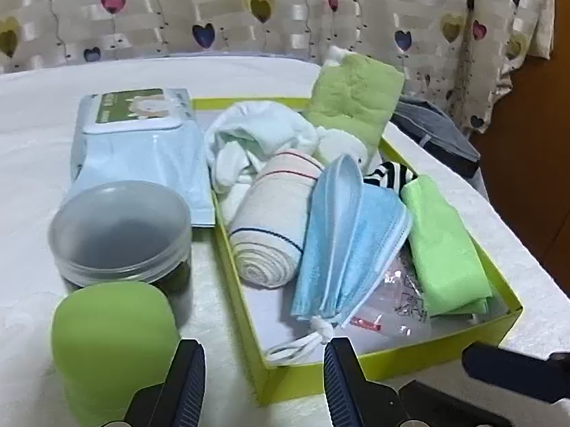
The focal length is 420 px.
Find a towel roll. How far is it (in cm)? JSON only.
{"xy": [271, 217], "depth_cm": 22.0}
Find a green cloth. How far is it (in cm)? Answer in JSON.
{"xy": [355, 93], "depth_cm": 26.6}
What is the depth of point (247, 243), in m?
0.217
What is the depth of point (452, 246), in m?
0.231
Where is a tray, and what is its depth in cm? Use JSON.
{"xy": [275, 383], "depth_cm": 17.7}
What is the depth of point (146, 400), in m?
0.092
